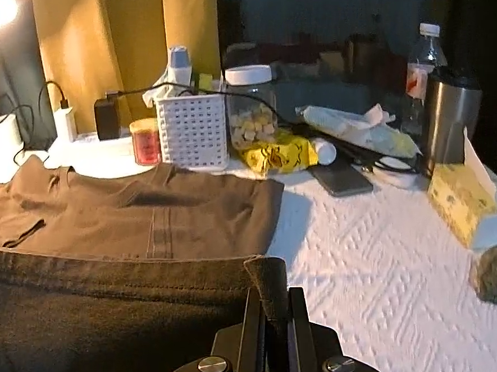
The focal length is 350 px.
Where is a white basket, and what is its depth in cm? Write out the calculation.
Location: (191, 122)
Opposite edges: (160, 136), (226, 131)
Size in pixels = √((226 − 160)² + (136 − 131)²) = 66 px
Actual size ≈ 9.1 cm
Depth = focal length × actual size / size in pixels = 350 × 9.1 / 66 = 48.3 cm
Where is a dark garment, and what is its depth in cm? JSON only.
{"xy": [166, 211], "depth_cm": 39.1}
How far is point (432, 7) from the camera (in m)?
0.739
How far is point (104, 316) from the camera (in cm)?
13.6
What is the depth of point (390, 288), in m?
0.300
